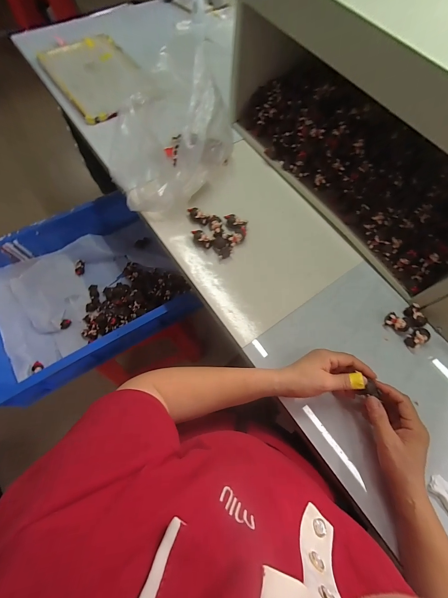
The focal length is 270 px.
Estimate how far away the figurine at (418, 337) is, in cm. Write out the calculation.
Endpoints: (405, 345), (428, 330)
Actual size: about 4.6 cm
Size in the image = sqrt((428 - 405)^2 + (345 - 330)^2) = 27 px
Distance from the camera = focal length * actual size / size in the image = 270 * 4.6 / 27 = 46.0 cm
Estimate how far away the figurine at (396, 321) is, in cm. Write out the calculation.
Endpoints: (385, 317), (409, 329)
Actual size: about 4.6 cm
Size in the image = sqrt((409 - 385)^2 + (329 - 317)^2) = 27 px
Distance from the camera = focal length * actual size / size in the image = 270 * 4.6 / 27 = 46.0 cm
